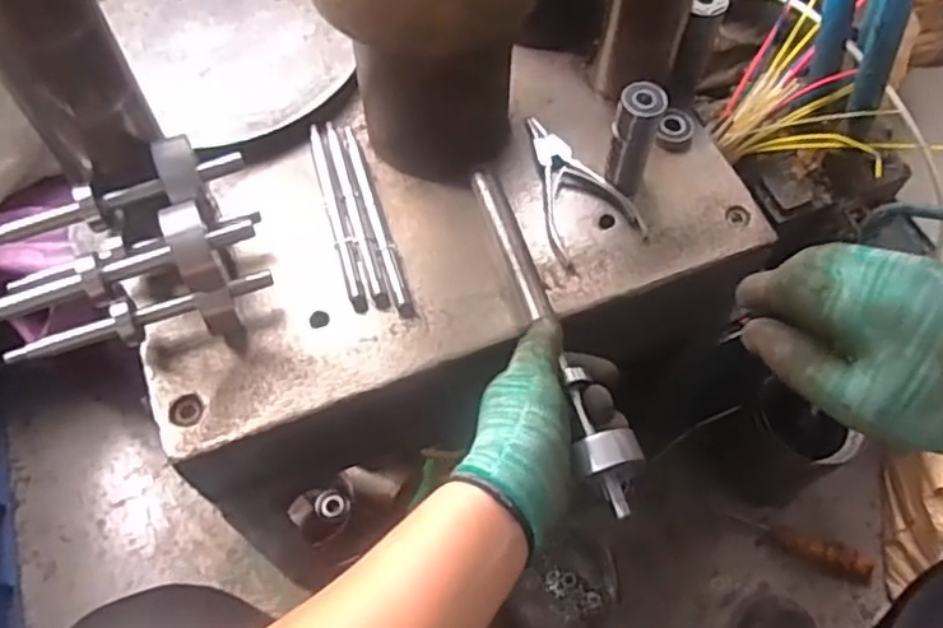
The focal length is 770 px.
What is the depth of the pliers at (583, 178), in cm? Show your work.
Edge pixels: (526, 120), (645, 237)
Physical size across the line of sight ≈ 12.9 cm
Size in pixels = √((645 - 526)² + (237 - 120)²) = 167 px
Depth = focal length × physical size / size in pixels = 770 × 12.9 / 167 = 59.5 cm
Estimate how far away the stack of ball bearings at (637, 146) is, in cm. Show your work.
Edge pixels: (653, 83), (616, 189)
Physical size across the line of sight ≈ 8.3 cm
Size in pixels = √((653 - 616)² + (189 - 83)²) = 112 px
Depth = focal length × physical size / size in pixels = 770 × 8.3 / 112 = 57.1 cm
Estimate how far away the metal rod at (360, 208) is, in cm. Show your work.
Edge pixels: (335, 129), (382, 311)
Physical size across the line of sight ≈ 14.0 cm
Size in pixels = √((382 - 335)² + (311 - 129)²) = 188 px
Depth = focal length × physical size / size in pixels = 770 × 14.0 / 188 = 57.3 cm
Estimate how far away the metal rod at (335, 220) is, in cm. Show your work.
Edge pixels: (317, 125), (360, 314)
Physical size across the line of sight ≈ 14.4 cm
Size in pixels = √((360 - 317)² + (314 - 125)²) = 194 px
Depth = focal length × physical size / size in pixels = 770 × 14.4 / 194 = 57.2 cm
